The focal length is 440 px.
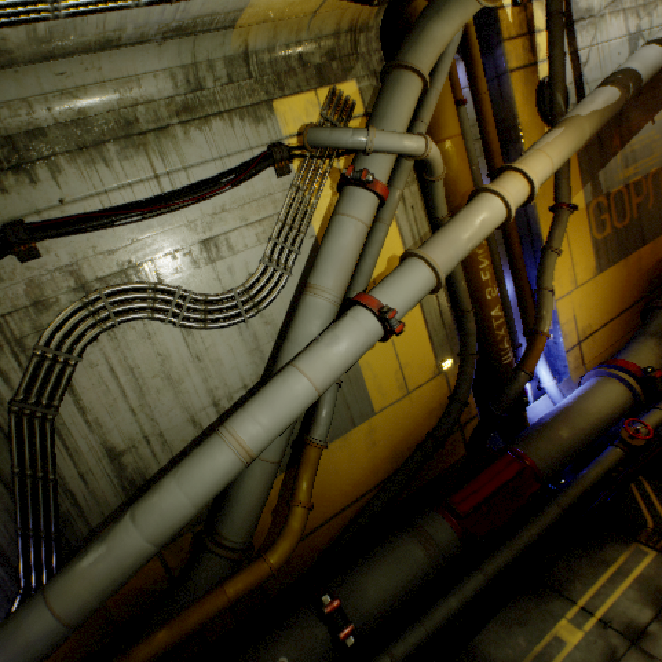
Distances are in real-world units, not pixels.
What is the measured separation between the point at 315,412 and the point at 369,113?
4091mm

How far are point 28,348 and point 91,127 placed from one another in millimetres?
2386

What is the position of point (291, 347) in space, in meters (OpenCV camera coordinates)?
(-0.48, 0.19, 5.12)

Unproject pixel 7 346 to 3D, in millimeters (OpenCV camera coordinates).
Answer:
(-3261, 152, 4202)

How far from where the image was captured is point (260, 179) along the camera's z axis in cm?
535

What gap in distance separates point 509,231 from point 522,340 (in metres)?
2.24

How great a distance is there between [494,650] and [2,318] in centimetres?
632

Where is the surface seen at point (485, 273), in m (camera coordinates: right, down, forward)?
(2.39, -0.91, 7.10)

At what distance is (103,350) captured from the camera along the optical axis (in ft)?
15.3

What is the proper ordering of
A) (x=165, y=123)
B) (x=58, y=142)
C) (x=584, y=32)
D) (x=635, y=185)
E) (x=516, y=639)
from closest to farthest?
(x=58, y=142), (x=165, y=123), (x=516, y=639), (x=584, y=32), (x=635, y=185)

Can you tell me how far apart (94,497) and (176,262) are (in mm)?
2797

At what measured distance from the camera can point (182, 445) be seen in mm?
5217

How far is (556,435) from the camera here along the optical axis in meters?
6.98

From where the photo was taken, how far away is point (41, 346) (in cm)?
427

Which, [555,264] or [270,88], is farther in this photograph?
[555,264]

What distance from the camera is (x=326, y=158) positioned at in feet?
18.7

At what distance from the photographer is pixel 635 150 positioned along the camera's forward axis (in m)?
9.22

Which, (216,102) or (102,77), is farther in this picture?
(216,102)

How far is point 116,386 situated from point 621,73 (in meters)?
8.39

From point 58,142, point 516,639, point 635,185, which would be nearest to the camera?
point 58,142

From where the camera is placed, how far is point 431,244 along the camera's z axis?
543 cm

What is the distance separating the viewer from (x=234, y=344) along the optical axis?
17.8ft
